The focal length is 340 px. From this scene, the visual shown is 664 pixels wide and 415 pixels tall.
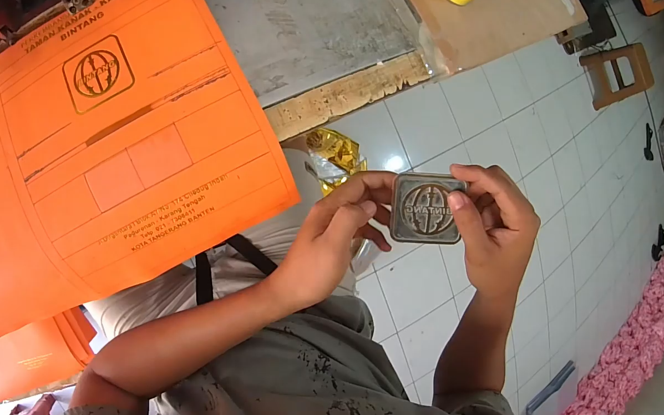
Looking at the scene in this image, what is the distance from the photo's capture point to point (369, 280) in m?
1.29

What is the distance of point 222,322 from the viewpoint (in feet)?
0.97

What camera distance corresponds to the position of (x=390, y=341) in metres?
1.33

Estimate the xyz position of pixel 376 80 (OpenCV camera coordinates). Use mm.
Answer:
(48, -127, 329)

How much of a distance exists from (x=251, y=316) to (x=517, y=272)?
25.4 centimetres

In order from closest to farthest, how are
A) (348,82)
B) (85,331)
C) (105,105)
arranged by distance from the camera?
1. (105,105)
2. (348,82)
3. (85,331)

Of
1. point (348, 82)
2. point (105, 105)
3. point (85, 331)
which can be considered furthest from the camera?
point (85, 331)

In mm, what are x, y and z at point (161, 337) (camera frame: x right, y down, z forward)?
(-164, 135, 293)

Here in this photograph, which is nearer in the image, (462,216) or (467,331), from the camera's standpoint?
(462,216)

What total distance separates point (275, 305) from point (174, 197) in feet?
0.43

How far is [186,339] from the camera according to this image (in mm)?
292

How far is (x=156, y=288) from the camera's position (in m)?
0.47

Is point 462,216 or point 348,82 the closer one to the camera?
point 462,216

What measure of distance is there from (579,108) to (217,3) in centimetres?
220.0

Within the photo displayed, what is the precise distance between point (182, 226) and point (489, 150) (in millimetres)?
1460

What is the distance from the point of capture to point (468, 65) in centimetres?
35.7

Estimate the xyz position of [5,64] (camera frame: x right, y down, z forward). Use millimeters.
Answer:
(-332, -143, 206)

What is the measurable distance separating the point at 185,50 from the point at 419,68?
0.24 metres

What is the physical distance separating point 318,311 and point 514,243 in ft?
0.92

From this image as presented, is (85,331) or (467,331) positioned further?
(85,331)

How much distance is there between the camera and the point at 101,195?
0.25m

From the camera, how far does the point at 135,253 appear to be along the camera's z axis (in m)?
0.28

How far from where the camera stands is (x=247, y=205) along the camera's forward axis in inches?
12.63
